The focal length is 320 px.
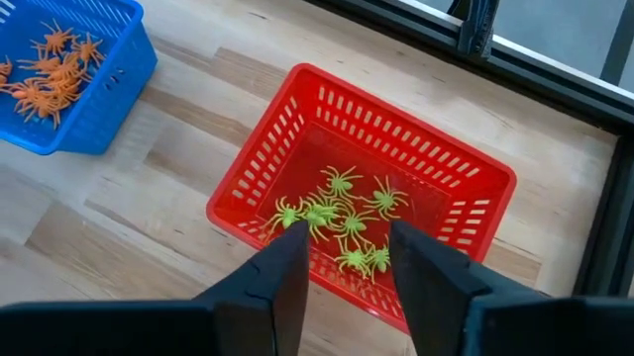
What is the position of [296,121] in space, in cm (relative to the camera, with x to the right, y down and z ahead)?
(-2.0, -4.1, 23.3)

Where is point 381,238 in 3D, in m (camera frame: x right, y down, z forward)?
(0.042, 0.044, 0.236)

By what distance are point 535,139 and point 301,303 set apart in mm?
255

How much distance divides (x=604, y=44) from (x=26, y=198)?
1.663 metres

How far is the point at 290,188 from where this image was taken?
0.796 feet

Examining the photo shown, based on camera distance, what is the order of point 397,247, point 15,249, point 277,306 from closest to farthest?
1. point 277,306
2. point 397,247
3. point 15,249

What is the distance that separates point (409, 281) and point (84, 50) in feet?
0.990

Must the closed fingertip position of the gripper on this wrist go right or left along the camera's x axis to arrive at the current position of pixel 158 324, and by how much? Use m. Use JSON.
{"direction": "left", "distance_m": 0.029}

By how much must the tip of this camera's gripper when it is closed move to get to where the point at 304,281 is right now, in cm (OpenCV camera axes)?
(-1.6, 1.0, -1.9)

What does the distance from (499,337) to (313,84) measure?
0.611 feet

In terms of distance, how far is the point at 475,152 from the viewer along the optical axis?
195mm

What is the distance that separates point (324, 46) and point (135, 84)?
5.96 inches

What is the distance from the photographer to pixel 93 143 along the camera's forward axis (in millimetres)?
225

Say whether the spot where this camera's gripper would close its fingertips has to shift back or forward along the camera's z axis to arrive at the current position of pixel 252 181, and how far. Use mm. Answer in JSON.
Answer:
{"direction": "forward", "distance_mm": 104}

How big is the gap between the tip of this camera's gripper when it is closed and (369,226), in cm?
13.1

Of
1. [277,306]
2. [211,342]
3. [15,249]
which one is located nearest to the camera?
[211,342]

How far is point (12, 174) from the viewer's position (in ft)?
0.795

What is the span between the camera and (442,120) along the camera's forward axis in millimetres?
261

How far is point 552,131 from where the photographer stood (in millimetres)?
260

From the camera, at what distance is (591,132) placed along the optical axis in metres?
0.260

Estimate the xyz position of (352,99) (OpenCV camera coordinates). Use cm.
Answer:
(1.8, -5.1, 20.9)

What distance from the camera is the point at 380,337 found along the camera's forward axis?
227 millimetres

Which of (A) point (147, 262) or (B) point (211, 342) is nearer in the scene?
(B) point (211, 342)

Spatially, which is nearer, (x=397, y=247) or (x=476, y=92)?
(x=397, y=247)

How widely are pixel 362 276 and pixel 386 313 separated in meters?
0.051

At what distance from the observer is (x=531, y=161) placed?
0.255 m
